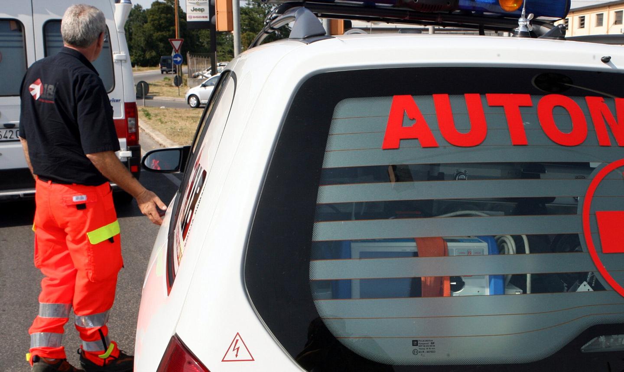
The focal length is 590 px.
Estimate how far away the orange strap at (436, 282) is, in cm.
144.5
